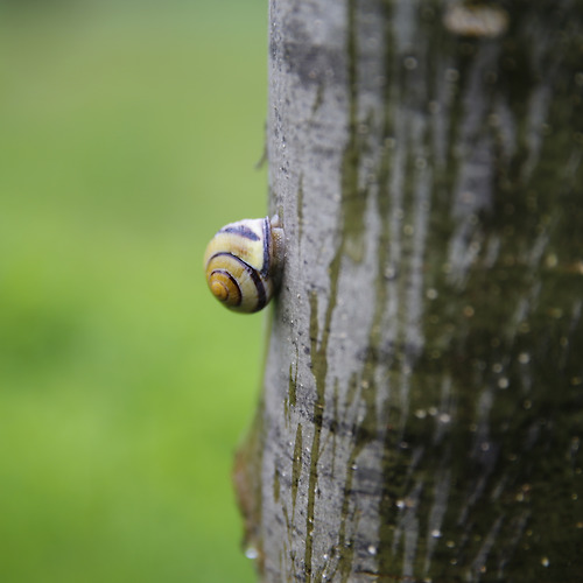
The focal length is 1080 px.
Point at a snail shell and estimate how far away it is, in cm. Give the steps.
Position in the image: (245, 264)
Endpoints: (230, 308), (260, 218)
Apparent span = √((260 − 230)² + (308 − 218)²) = 95 px
Real span ≈ 2.1 cm
Distance from the camera = focal length × real span / apparent span = 1080 × 2.1 / 95 = 23.9 cm
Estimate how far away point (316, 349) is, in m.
0.212
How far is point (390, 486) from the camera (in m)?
0.209
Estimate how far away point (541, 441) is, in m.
0.203
